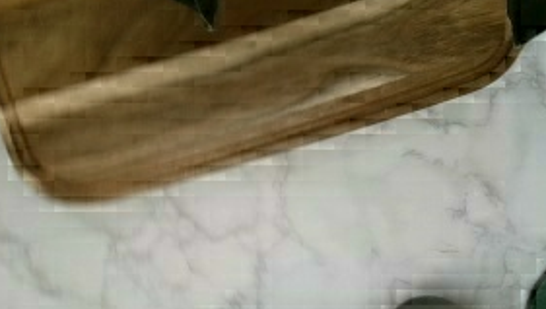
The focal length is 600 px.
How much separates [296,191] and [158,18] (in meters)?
0.163

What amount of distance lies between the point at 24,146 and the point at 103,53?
0.289 ft

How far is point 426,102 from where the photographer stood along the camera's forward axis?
445 mm

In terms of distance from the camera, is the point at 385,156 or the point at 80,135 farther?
the point at 385,156

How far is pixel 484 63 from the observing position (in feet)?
1.465

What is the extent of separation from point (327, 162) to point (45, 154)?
0.677ft

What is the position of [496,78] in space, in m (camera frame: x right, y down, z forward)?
(0.163, -0.056, 0.449)

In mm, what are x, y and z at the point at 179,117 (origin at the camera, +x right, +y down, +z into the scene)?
(-68, -27, 431)

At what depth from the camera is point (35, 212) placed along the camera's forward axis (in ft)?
1.440

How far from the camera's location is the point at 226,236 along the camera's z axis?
447 millimetres

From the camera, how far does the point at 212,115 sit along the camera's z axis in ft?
1.421

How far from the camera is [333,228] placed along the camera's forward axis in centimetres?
45.3

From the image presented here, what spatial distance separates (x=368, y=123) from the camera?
44.1 centimetres

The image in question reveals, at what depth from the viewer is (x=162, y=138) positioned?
0.431 metres

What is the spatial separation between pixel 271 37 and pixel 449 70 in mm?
132

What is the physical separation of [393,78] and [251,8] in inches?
4.54

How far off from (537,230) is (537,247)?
0.043ft

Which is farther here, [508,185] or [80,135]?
[508,185]

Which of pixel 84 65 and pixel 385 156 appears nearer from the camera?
pixel 84 65

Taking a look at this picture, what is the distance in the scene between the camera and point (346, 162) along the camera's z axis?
1.488ft

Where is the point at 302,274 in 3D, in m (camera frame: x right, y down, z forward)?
(0.022, 0.090, 0.451)
